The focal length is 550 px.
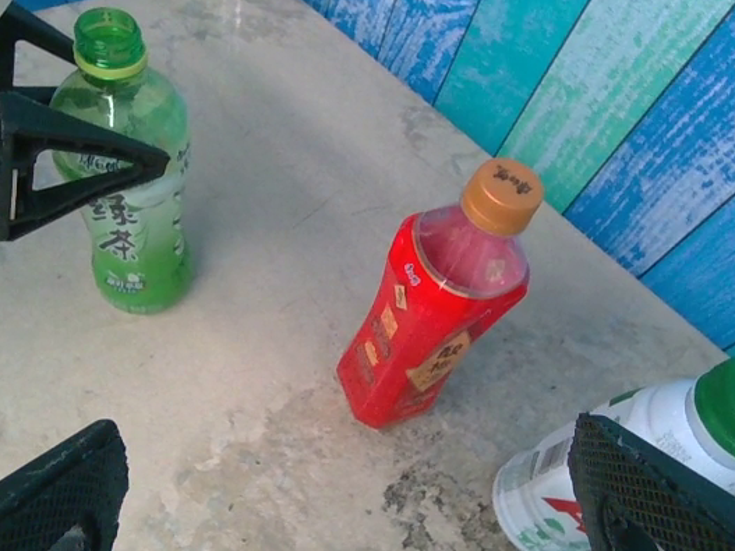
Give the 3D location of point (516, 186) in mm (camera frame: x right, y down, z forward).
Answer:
(61, -37, 227)

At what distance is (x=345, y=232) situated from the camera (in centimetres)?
47.6

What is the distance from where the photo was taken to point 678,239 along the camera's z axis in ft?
1.638

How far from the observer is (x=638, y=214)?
1.690 ft

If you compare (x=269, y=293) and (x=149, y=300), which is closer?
(x=149, y=300)

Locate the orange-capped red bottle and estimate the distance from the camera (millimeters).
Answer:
(431, 313), 259 millimeters

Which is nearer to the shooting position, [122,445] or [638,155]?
[122,445]

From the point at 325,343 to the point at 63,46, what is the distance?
25.5 cm

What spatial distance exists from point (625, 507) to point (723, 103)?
450mm

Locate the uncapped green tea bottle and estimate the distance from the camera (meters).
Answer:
(138,229), 0.315 meters

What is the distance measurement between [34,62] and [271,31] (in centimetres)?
25.0

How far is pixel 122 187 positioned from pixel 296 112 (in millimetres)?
318

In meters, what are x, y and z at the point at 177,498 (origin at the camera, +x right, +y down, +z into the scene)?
(-0.116, 0.136, 0.330)

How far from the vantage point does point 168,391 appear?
364mm

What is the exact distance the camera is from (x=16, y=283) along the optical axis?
1.244 ft

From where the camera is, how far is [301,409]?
1.246 feet

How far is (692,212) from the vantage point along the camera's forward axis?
48.0 centimetres

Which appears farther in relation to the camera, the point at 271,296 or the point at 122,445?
the point at 271,296

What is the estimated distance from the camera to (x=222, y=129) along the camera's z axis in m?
0.511
